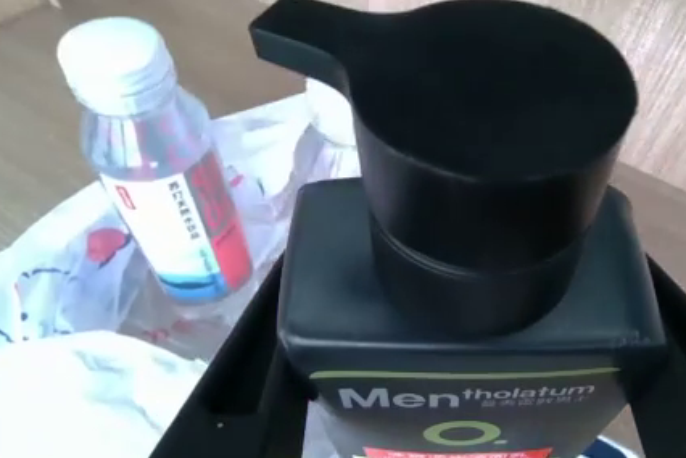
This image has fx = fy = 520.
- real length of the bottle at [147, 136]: 0.135 m.
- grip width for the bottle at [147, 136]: 0.047 m.
